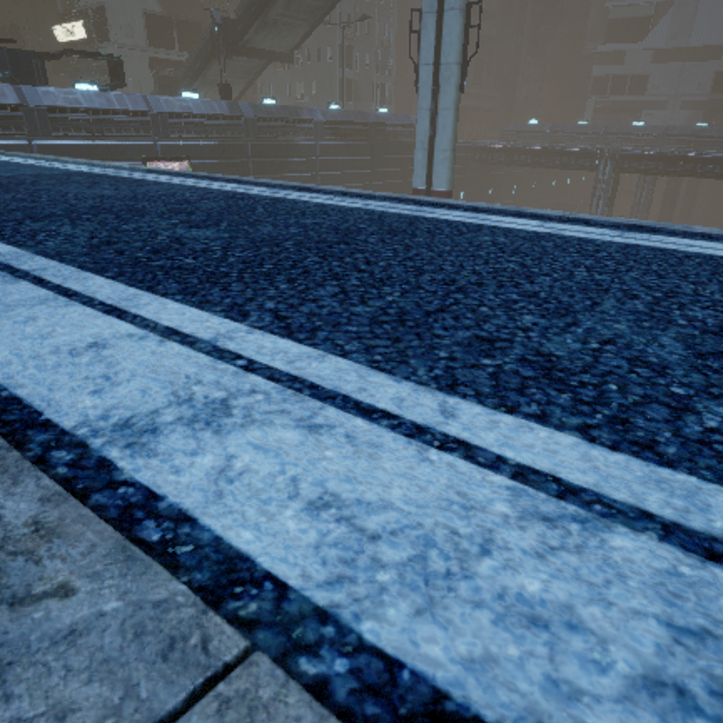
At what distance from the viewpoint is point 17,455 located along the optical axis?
107cm

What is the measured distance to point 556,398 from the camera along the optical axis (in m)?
1.40

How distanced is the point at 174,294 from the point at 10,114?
27.7 m

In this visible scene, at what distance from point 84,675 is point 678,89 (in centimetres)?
9267

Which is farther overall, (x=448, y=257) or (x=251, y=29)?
(x=251, y=29)

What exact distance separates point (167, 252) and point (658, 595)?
279 centimetres

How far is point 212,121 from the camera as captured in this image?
31140 mm

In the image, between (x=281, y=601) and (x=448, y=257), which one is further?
(x=448, y=257)

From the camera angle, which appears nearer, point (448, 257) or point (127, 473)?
point (127, 473)

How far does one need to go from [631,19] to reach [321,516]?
9592 centimetres

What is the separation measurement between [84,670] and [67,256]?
103 inches

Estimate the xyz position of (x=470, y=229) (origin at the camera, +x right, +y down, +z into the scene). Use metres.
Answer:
(0.79, -0.95, 3.91)

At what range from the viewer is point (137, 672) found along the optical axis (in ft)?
2.10

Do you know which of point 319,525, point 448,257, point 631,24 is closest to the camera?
point 319,525

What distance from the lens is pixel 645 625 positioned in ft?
2.40

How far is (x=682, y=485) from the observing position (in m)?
1.04

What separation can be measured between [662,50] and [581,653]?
95.7m

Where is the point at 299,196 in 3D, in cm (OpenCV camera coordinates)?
(-63, -169, 560)

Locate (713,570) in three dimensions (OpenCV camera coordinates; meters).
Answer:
(0.57, 0.34, 0.83)

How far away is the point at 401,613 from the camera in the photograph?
78 cm

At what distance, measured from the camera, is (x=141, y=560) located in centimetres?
81

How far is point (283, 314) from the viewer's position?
200 centimetres

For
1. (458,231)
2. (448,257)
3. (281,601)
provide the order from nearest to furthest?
(281,601)
(448,257)
(458,231)
